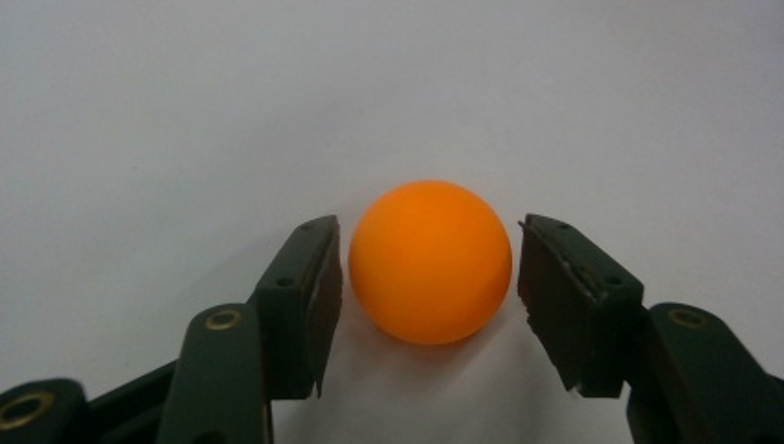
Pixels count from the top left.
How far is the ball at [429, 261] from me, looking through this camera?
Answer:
7.2 centimetres.
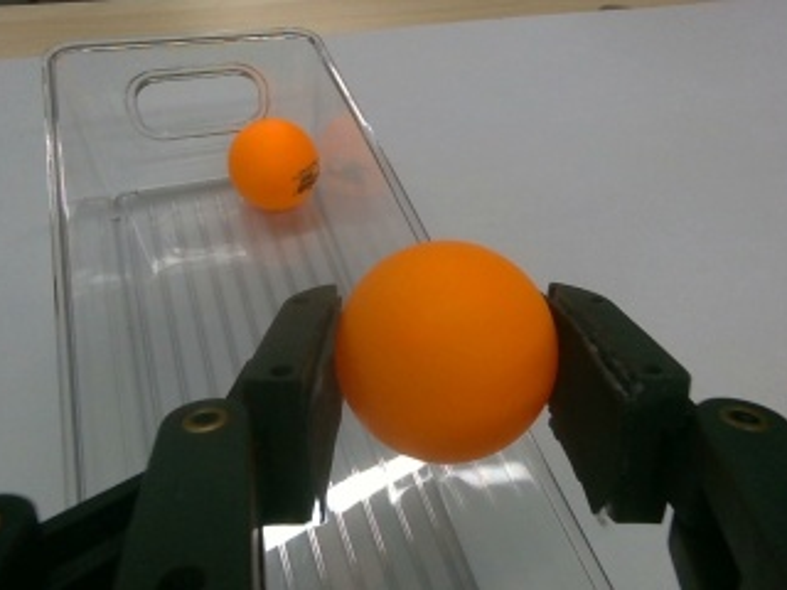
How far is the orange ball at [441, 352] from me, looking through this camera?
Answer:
7.1 centimetres.
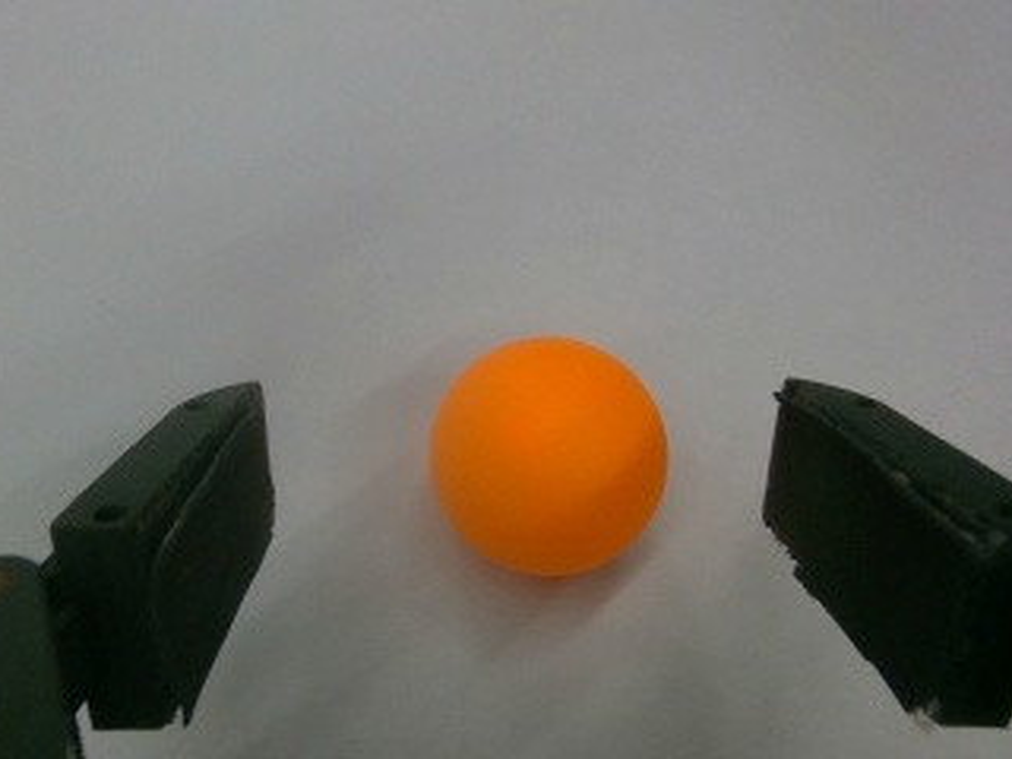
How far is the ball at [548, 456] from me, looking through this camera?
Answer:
10.1 centimetres.
